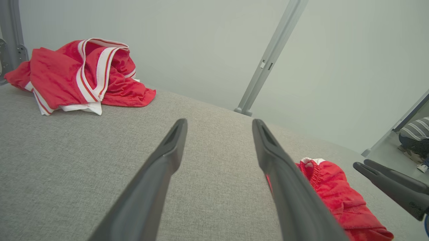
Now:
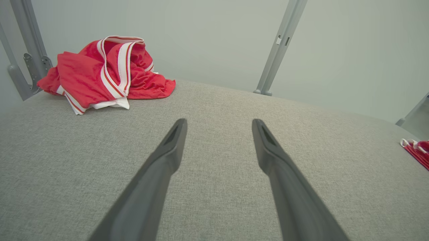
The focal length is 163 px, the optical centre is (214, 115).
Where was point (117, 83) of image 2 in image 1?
[92, 87]
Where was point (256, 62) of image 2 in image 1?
[240, 81]
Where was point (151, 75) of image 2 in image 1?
[131, 82]
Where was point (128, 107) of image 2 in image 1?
[100, 113]
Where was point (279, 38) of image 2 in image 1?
[263, 63]
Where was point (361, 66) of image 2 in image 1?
[334, 98]
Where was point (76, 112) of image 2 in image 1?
[42, 112]
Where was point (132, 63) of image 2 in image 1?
[112, 67]
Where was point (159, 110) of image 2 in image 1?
[133, 119]
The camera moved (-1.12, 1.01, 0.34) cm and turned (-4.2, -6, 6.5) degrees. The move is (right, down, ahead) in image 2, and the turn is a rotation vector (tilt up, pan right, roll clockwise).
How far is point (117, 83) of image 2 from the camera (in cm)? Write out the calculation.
In image 1: (92, 87)
Lens distortion: small
Without the rotation = (92, 87) rotated by (4.2, 6, -6.5) degrees = (113, 89)
Parallax in y = 89 - 83 = 6 px, too small to triangulate
Depth: about 30.0 cm
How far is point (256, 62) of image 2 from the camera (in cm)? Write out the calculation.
In image 1: (240, 81)
Lens distortion: small
Without the rotation = (240, 81) rotated by (4.2, 6, -6.5) degrees = (254, 64)
Parallax in x = 254 - 256 = -2 px, too small to triangulate
Depth: about 71.0 cm
